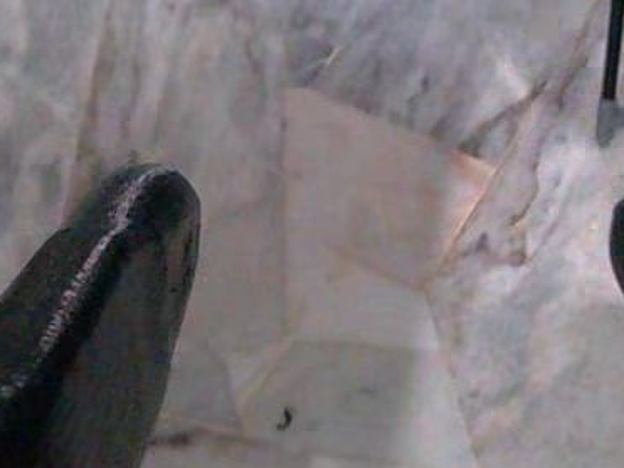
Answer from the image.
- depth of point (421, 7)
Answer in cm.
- 101.7 cm
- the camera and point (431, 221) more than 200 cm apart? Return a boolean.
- false
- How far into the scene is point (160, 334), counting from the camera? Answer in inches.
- 3.5 in
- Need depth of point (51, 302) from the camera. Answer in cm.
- 6.8 cm
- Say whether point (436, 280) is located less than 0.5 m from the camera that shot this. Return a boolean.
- false
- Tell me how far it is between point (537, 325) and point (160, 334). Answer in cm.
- 70.9 cm
